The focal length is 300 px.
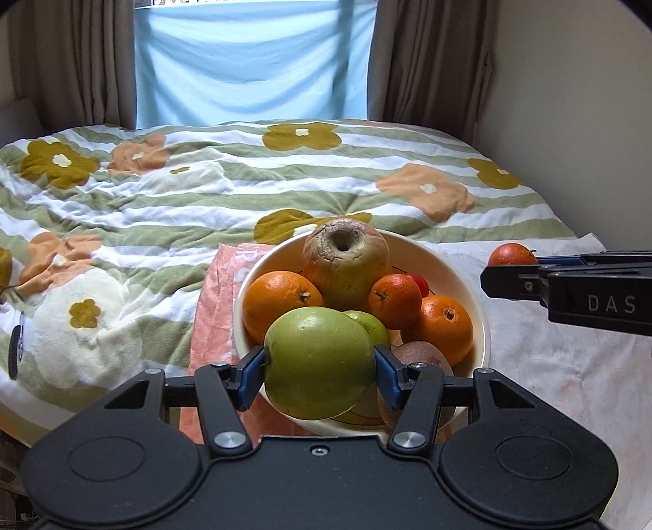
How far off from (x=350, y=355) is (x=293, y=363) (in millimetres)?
23

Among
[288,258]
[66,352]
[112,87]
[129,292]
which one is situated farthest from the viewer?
[112,87]

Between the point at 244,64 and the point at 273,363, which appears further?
the point at 244,64

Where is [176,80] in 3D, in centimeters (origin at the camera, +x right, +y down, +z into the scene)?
(-66.6, -94.7, 106.1)

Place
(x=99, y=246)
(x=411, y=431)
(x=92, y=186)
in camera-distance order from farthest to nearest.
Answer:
(x=92, y=186), (x=99, y=246), (x=411, y=431)

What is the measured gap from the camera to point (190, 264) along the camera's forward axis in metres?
0.550

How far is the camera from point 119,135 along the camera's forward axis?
94.3cm

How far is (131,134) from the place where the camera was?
3.171 feet

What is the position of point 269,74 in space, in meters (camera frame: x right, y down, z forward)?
(-0.234, -0.972, 1.149)

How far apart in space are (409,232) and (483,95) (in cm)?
106.5

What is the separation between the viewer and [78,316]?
0.419 m

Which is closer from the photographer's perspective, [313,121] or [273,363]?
[273,363]

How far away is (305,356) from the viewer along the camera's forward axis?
0.383ft

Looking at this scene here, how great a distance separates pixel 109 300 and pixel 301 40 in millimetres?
1321

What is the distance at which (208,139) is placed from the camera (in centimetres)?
88.5

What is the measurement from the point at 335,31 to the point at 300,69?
25.9 centimetres

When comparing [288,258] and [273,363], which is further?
[288,258]

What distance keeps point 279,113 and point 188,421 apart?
1448 mm

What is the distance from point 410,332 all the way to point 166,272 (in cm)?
48.9

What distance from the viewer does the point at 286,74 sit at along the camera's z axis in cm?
116.5

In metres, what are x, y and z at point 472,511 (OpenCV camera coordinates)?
(0.028, 0.041, 0.038)

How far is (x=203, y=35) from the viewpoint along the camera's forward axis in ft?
3.065

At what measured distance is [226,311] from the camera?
0.244 m
